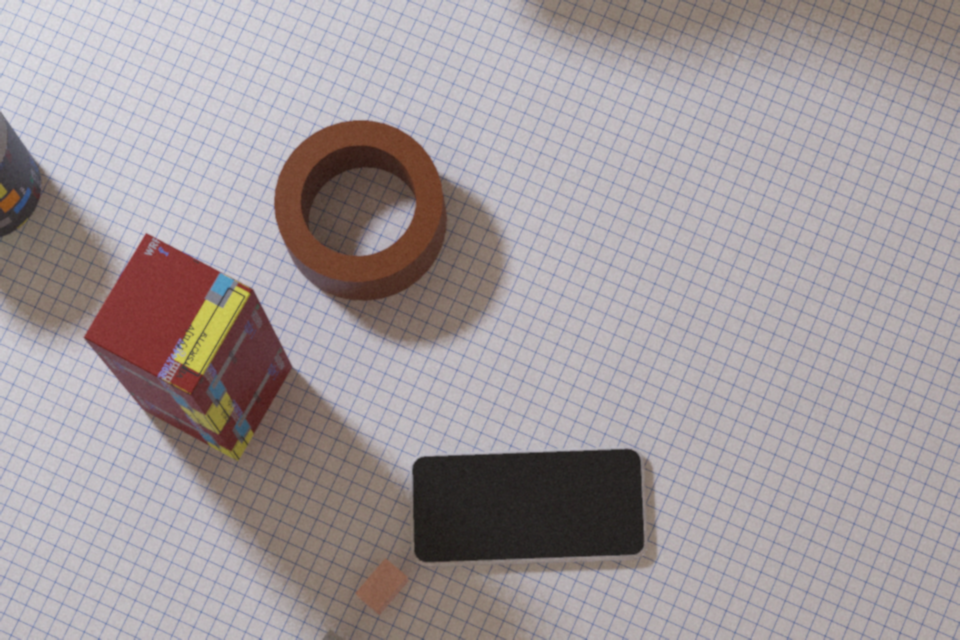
**Question:** Not the pixel distance, the real one: how far is the phone at (528,506) from pixel (172,277) in feet? A rough figure will do.
**Answer:** 1 foot

**Question:** What's the distance to pixel (296,409) from the camera position in feet? A rough figure will do.
**Answer:** 5 feet

**Question:** Pixel (161,211): less than 12 feet from camera? Yes or no?
**Answer:** Yes

**Question:** Please tell me the depth of the phone at (528,506) as seen from the camera. (in feet) A rough figure will do.
**Answer:** 5 feet

**Question:** How far does the block at (382,586) sit from pixel (161,211) in feet? A rough figure will do.
**Answer:** 1 foot

**Question:** What's the distance from my viewpoint to the box at (190,346) in feet? A rough figure will do.
**Answer:** 5 feet

**Question:** Distance of the block at (382,586) from the lens in feet? A rough figure will do.
**Answer:** 5 feet

**Question:** Check whether the distance from the camera to pixel (511,276) is below 4 feet. Yes or no?
**Answer:** No

